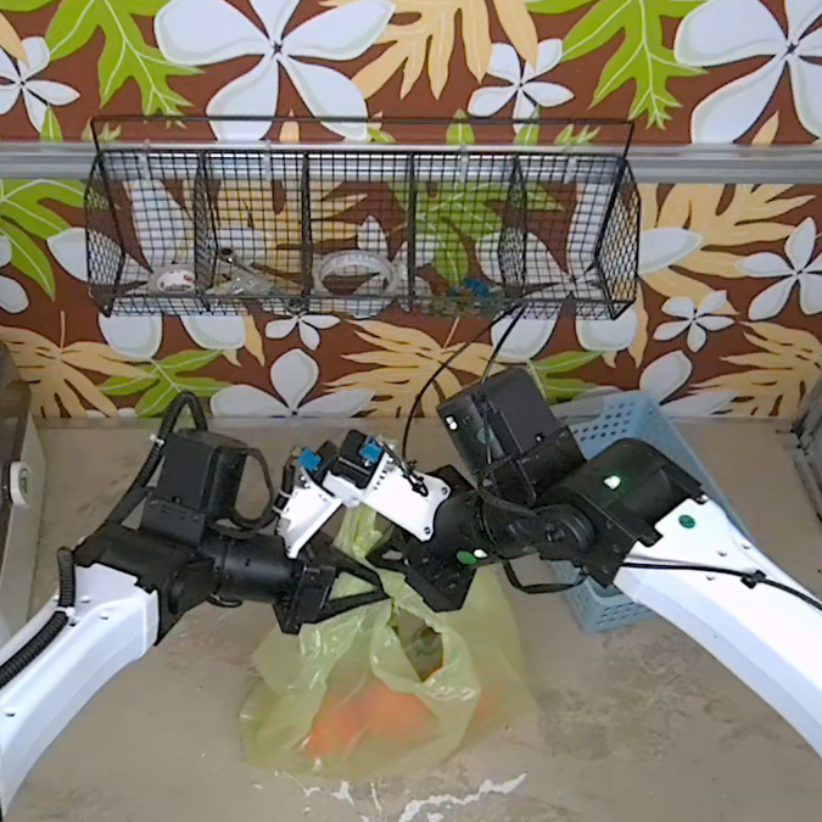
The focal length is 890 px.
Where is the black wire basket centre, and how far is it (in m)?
(311, 219), 0.988 m
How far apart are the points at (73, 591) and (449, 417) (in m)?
0.274
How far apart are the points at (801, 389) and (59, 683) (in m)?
1.107
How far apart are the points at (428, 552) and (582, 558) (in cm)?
15.1
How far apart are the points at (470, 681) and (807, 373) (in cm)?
76.3
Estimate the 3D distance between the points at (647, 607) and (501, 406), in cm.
15.3
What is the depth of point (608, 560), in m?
0.531
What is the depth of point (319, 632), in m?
0.763
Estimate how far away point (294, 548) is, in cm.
70.9
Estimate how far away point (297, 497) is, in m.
0.713
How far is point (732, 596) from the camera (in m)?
0.496
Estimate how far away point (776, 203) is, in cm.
101.0
